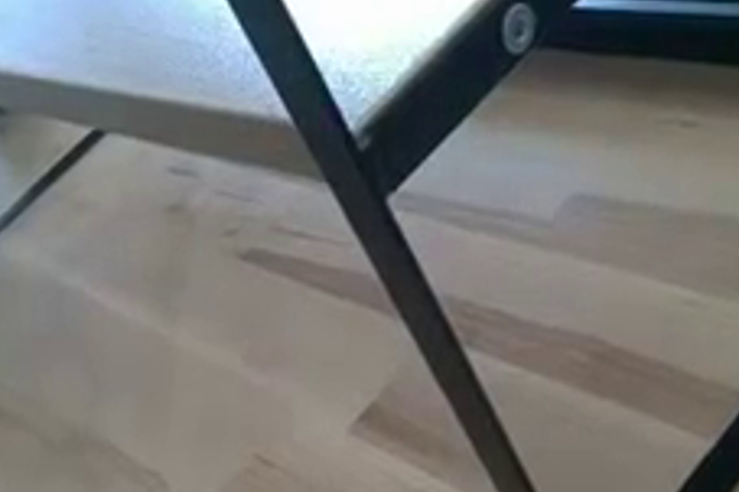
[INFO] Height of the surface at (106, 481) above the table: 0.0 cm
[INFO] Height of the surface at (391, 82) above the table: 15.3 cm
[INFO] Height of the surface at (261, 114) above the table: 15.2 cm
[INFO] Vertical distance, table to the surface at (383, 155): 14.6 cm
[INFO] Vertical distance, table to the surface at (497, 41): 14.8 cm
